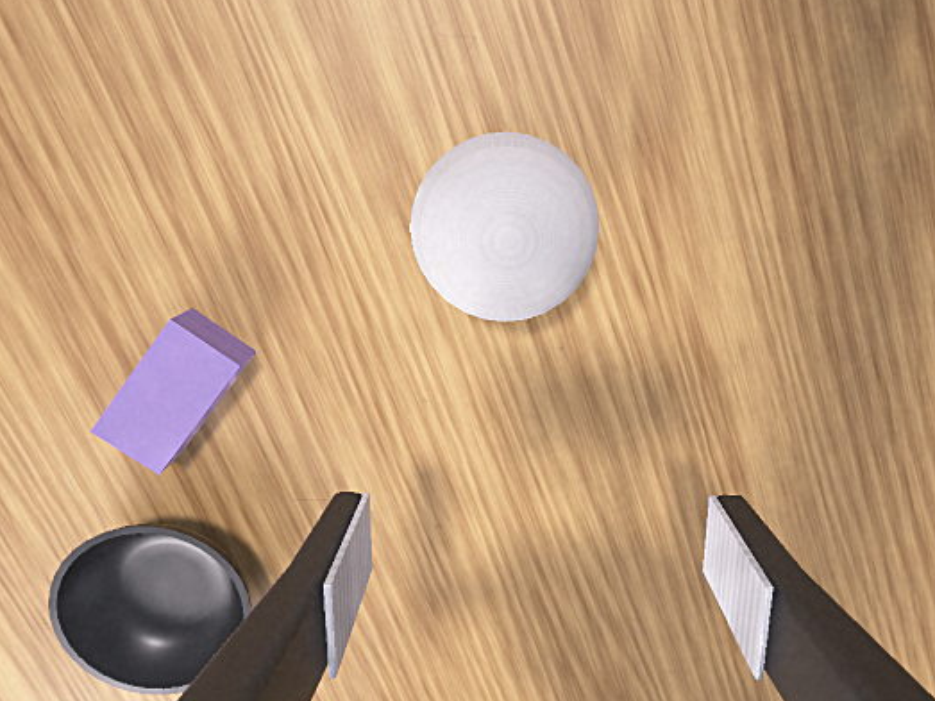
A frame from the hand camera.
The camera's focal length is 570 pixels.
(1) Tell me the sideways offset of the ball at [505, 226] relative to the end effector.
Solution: left: 0.9 centimeters
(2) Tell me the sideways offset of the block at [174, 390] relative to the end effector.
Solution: left: 13.3 centimeters
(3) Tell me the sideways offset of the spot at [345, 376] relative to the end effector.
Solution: left: 7.4 centimeters
